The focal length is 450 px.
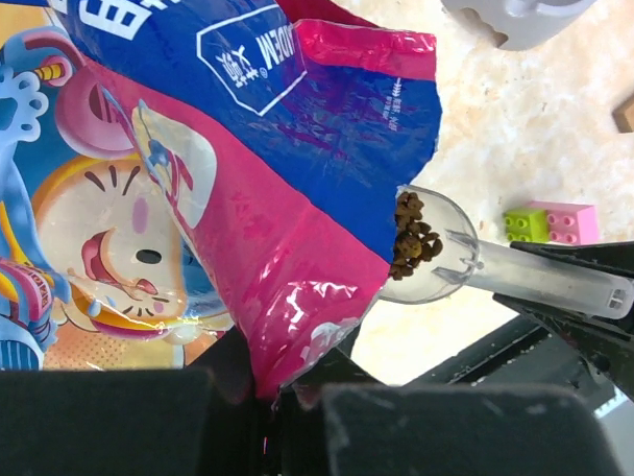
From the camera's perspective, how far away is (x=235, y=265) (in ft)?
0.286

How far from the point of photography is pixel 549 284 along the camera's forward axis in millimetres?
247

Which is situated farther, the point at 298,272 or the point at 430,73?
the point at 430,73

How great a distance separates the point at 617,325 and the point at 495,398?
27.6 centimetres

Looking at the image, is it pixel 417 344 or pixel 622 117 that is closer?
pixel 417 344

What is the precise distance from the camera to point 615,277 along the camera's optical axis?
26.3cm

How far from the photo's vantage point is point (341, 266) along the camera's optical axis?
0.280 ft

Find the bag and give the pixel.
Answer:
(169, 198)

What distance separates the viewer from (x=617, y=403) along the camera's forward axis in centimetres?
54.2

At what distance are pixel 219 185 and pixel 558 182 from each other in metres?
0.465

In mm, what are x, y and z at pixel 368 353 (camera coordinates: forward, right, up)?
(424, 47, -107)

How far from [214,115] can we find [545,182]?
0.447 m

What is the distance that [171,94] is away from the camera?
0.327 feet

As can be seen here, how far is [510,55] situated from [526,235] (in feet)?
0.549

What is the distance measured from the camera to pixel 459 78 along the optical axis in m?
0.418

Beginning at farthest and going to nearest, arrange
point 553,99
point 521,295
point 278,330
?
point 553,99 → point 521,295 → point 278,330

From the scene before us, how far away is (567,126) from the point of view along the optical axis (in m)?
0.469

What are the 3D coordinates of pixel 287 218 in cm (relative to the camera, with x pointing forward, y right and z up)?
(8.9, -0.6, 0.4)
